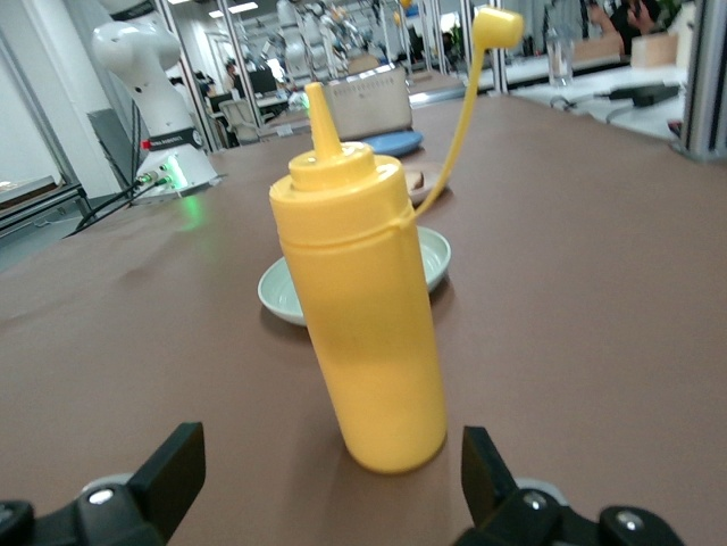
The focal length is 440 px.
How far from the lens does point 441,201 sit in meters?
0.654

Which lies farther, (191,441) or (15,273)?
(15,273)

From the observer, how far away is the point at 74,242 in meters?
0.903

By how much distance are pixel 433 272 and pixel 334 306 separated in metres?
0.246

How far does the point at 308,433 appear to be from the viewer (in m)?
0.288

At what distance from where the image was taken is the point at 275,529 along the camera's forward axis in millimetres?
230

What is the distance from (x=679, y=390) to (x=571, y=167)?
0.494m

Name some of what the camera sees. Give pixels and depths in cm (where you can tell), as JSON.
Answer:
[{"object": "strap", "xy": [465, 115]}, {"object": "upright yellow squeeze bottle", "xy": [365, 331], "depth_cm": 19.9}]

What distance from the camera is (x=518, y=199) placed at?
0.598 metres

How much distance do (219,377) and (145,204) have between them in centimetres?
90.5

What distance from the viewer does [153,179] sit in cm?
110.1

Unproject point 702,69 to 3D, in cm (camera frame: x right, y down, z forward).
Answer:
(43.3, -26.4, 56.1)

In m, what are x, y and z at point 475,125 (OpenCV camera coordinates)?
(0.285, -0.390, 1.146)

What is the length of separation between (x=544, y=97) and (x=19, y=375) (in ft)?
4.661

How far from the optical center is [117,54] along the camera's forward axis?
0.958 meters

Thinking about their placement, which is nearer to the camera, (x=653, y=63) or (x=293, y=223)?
(x=293, y=223)

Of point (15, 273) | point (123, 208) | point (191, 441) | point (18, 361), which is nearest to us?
point (191, 441)

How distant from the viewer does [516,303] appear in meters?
0.373
